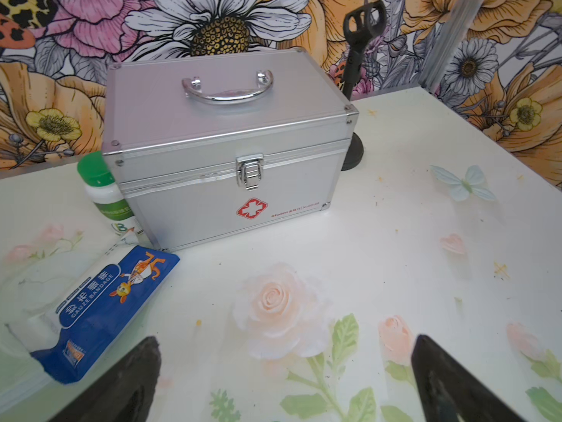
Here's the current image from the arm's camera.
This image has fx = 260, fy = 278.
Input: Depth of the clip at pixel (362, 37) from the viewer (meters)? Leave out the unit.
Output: 0.336
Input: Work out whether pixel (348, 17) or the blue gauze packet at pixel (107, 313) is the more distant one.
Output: pixel (348, 17)
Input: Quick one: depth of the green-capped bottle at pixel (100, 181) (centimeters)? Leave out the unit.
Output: 28.5
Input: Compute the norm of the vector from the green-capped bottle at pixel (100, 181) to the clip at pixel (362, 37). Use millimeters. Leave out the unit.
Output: 360
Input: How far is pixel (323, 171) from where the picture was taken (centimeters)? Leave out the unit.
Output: 33.0
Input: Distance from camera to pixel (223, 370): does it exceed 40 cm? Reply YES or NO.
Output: NO
